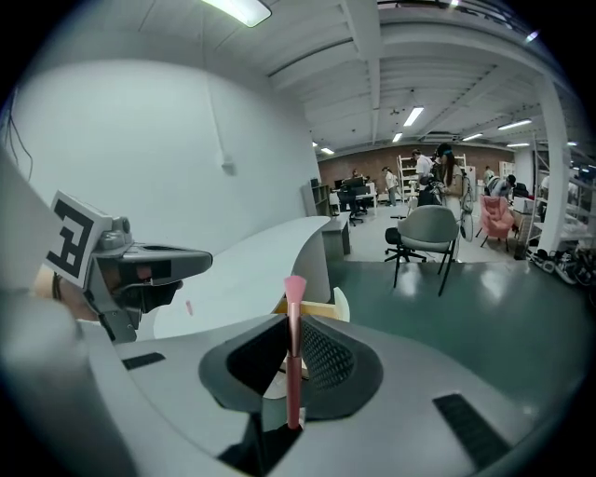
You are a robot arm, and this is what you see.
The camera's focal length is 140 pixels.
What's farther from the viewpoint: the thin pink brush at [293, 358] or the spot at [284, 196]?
The spot at [284, 196] is further away.
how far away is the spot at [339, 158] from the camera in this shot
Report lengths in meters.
Somewhere near 4.864 m.
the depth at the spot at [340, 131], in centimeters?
Maybe 354.6 cm.
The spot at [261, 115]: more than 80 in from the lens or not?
nope
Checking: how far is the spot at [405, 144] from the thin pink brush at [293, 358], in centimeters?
That's roughly 678.9 cm.
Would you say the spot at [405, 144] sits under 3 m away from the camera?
nope
